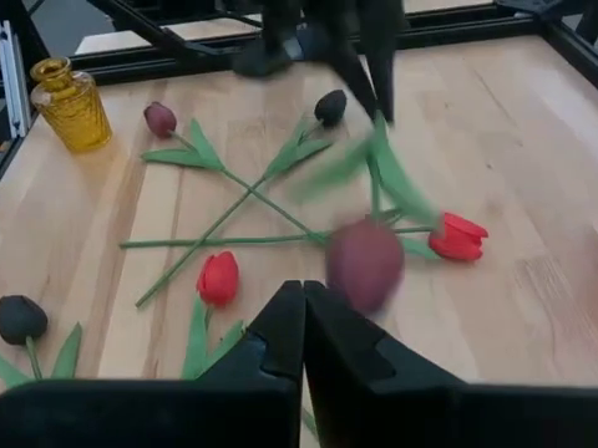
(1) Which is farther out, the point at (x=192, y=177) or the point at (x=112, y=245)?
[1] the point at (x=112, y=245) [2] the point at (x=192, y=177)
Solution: [2] the point at (x=192, y=177)
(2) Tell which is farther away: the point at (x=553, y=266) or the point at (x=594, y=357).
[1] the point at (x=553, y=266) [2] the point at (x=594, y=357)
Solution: [1] the point at (x=553, y=266)
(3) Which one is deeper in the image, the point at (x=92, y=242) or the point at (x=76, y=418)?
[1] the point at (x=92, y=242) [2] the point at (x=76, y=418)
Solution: [1] the point at (x=92, y=242)
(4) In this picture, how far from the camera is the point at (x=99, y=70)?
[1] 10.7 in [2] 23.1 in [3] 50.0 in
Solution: [2] 23.1 in
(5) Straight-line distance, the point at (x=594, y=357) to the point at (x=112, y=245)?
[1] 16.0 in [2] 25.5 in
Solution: [1] 16.0 in
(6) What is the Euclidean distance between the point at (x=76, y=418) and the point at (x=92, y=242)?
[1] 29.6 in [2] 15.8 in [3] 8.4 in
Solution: [2] 15.8 in
